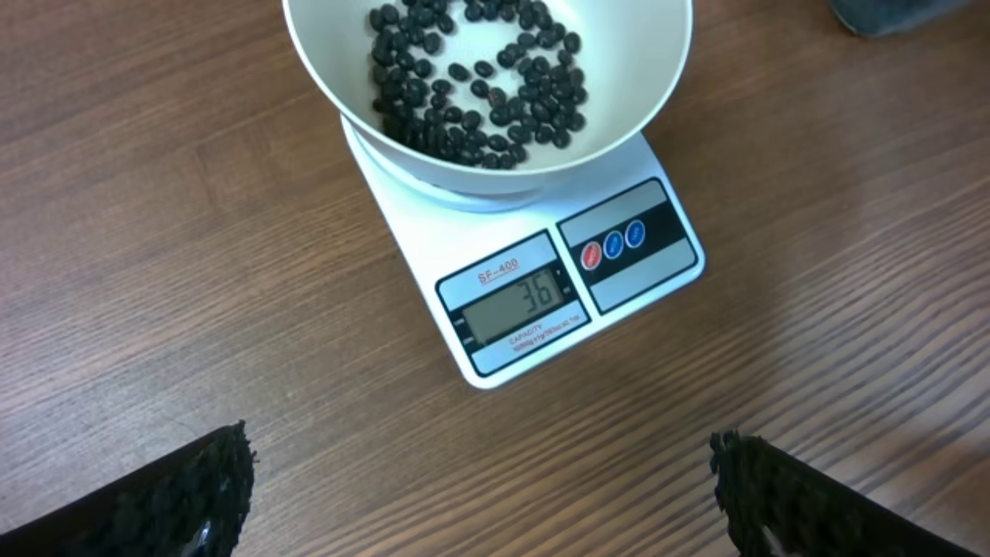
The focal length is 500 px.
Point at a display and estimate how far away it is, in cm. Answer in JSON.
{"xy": [528, 299], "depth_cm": 26.4}
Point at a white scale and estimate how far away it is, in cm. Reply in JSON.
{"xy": [537, 265], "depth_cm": 26.6}
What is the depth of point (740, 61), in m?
0.33
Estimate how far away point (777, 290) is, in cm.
30.3
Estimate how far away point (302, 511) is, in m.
0.25
